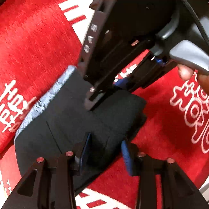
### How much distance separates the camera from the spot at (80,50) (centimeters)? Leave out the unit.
22.8

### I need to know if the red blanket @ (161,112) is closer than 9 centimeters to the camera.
No.

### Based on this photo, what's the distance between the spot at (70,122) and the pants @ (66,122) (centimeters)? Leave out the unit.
0.7

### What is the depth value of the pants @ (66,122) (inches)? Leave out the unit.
5.9

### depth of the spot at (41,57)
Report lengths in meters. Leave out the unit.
0.189

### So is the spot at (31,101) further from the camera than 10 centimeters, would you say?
Yes.

